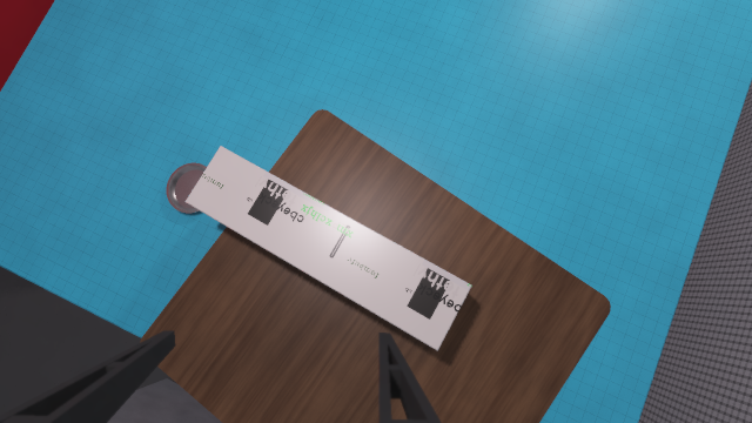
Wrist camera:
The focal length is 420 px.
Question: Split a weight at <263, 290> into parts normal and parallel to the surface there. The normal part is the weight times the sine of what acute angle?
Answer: roughly 90°

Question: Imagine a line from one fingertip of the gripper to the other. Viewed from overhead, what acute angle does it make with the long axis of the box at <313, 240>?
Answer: roughly 29°

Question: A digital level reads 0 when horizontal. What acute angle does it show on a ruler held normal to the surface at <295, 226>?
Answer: roughly 90°

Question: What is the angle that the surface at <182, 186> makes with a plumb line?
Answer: roughly 89°

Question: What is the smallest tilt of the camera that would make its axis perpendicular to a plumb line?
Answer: roughly 79°

